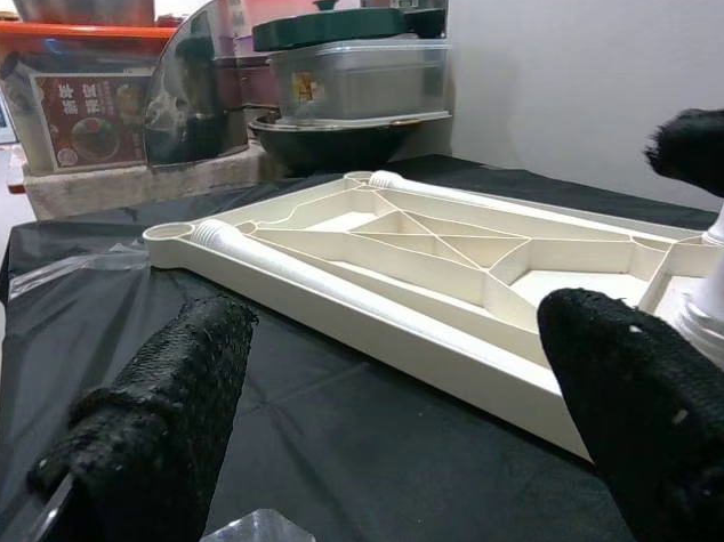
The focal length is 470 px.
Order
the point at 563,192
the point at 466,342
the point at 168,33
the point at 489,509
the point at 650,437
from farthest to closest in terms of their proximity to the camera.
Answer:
1. the point at 168,33
2. the point at 563,192
3. the point at 466,342
4. the point at 489,509
5. the point at 650,437

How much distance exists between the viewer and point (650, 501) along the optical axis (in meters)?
0.067

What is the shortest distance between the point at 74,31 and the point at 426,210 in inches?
30.18

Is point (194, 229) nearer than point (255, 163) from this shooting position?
Yes

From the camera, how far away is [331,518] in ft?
0.704

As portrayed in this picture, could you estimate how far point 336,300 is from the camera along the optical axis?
0.340 metres

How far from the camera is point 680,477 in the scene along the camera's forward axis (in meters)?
0.061

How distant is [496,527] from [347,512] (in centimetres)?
6.8

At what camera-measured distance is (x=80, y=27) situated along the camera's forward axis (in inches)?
34.14

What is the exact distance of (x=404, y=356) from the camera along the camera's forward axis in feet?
1.013

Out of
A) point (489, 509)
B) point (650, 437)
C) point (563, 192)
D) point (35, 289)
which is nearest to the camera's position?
point (650, 437)

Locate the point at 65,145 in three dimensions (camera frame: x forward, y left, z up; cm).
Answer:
(92.4, 59.0, 25.0)

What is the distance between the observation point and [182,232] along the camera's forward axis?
0.510 meters

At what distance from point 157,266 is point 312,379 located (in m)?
0.267

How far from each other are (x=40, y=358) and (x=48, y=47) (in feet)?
2.557

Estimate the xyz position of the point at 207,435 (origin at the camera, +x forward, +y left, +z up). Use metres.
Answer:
(0.073, 0.024, -0.026)

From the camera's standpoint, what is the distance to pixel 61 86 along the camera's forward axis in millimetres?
887

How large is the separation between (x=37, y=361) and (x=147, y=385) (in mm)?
356

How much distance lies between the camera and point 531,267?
0.442 metres

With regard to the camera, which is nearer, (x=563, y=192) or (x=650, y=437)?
(x=650, y=437)

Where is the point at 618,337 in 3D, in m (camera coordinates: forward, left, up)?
(0.076, -0.042, -0.011)

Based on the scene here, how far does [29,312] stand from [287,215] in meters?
0.278

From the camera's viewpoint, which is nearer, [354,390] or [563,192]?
[354,390]
